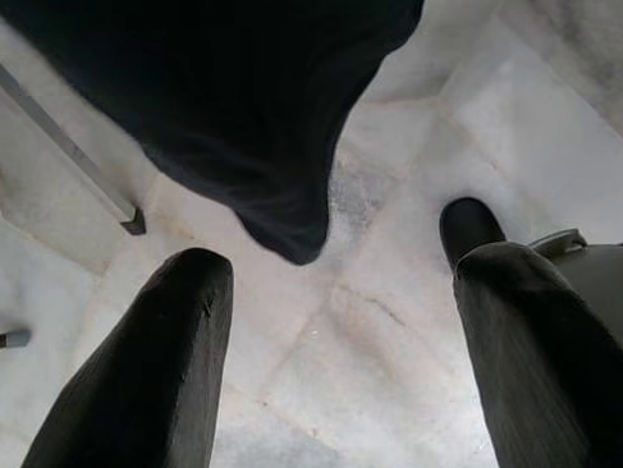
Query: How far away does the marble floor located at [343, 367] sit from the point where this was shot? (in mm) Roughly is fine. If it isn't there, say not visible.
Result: I'd estimate 677 mm.
